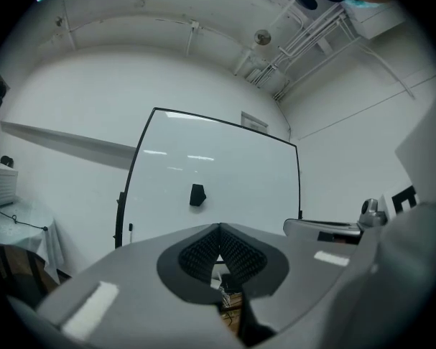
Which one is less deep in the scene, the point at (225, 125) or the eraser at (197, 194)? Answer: eraser at (197, 194)
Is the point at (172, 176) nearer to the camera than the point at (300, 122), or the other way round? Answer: point at (172, 176)
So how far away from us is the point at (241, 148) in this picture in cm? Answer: 71
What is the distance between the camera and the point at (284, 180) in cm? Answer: 75
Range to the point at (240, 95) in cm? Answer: 130
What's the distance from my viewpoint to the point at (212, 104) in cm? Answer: 107
